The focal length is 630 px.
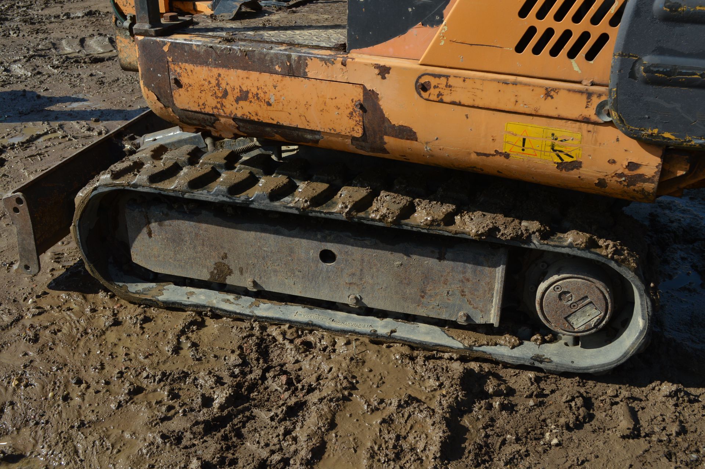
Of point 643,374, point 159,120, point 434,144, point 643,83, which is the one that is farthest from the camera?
point 159,120

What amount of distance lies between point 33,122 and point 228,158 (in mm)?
3859

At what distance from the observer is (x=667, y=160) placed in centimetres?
241

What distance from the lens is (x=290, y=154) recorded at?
12.2 feet

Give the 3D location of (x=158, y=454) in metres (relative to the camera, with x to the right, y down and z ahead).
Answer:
(-0.84, 0.95, 2.72)

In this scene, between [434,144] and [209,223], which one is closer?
[434,144]

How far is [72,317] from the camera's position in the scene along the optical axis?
3605mm

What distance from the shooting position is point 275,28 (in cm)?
322

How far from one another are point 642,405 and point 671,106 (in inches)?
61.2

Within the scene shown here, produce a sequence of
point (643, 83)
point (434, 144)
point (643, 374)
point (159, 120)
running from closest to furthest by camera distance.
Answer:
point (643, 83) → point (434, 144) → point (643, 374) → point (159, 120)

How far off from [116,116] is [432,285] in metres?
4.48

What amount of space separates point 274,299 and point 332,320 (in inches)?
15.9

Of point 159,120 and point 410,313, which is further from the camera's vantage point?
point 159,120

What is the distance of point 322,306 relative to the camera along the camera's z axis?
354 centimetres

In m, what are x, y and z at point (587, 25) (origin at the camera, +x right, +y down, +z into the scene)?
(0.85, -0.76, 2.29)

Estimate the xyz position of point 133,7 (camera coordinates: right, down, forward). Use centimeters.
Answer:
(-150, -156, 433)

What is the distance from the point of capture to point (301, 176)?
3199mm

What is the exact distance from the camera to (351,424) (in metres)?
2.87

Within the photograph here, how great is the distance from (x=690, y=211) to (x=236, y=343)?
3504mm

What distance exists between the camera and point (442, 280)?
3184mm

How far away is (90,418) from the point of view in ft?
9.63

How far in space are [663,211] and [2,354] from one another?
446 cm

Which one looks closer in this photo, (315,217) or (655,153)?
(655,153)
